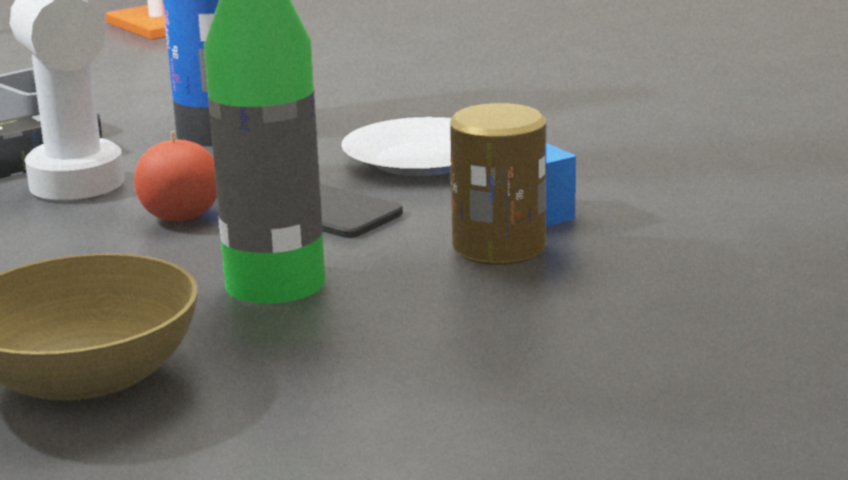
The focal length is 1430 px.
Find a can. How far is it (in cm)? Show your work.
Location: (498, 183)
Opposite edges: (497, 103), (497, 264)
Size in the image = 264 - 103 = 161 px
Physical size ≈ 12.5 cm
Distance = focal length · physical size / size in the image = 1430 · 12.5 / 161 = 111.0 cm
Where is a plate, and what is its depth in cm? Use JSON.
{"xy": [403, 146], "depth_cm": 136.5}
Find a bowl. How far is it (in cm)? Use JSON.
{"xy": [90, 318], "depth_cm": 99.3}
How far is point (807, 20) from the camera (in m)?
1.80
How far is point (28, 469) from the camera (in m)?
0.84
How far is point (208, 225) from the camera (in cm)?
119.7
